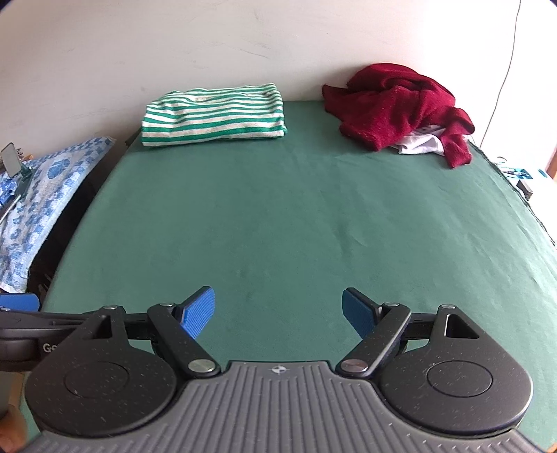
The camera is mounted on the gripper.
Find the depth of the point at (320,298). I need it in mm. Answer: roughly 193 millimetres
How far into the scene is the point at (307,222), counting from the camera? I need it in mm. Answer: roughly 252 millimetres
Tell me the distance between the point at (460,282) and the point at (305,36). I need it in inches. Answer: roughly 21.3 inches
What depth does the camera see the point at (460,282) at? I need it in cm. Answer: roughly 19.6 centimetres
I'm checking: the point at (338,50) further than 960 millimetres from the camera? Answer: no
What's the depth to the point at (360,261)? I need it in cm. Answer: roughly 21.8 centimetres
